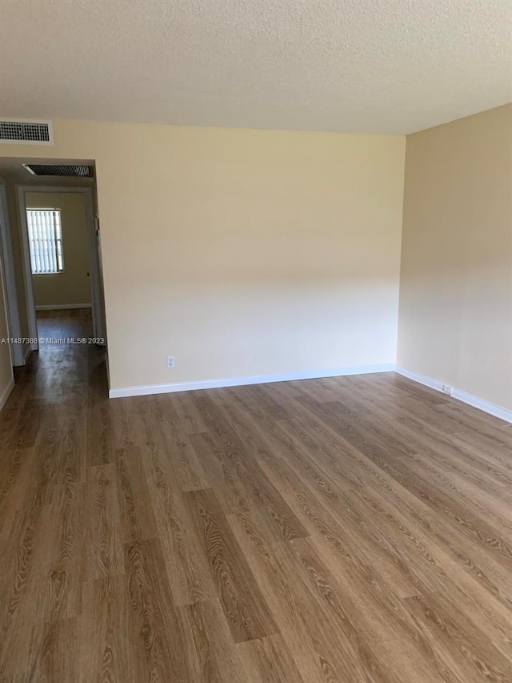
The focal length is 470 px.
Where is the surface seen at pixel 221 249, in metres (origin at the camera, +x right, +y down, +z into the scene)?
(-0.33, -0.88, 4.54)

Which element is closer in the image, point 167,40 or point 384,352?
point 167,40

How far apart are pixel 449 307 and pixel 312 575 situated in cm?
311

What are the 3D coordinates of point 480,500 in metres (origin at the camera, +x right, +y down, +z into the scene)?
(1.29, 0.91, 2.71)

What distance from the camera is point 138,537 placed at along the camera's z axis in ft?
7.76

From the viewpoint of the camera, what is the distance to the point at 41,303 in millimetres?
10305

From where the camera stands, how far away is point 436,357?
4656 mm

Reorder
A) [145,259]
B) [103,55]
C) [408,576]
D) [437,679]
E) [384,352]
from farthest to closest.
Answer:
[384,352] > [145,259] > [103,55] > [408,576] > [437,679]

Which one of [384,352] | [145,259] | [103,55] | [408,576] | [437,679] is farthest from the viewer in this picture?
[384,352]

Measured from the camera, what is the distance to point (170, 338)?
4559 mm

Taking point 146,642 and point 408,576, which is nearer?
point 146,642

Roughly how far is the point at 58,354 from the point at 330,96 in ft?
15.6

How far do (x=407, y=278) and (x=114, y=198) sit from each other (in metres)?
3.04

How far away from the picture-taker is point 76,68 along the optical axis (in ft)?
8.98

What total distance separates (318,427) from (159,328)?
5.86 feet

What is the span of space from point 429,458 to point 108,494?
2.10 meters

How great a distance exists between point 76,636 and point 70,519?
822 mm

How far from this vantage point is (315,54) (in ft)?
8.38

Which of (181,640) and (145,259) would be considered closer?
(181,640)

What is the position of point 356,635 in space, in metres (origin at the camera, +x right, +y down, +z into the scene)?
(0.38, 1.11, 1.78)

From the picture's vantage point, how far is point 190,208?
4.38m

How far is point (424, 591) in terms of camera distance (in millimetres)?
2010

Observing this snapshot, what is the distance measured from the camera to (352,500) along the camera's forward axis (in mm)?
2711
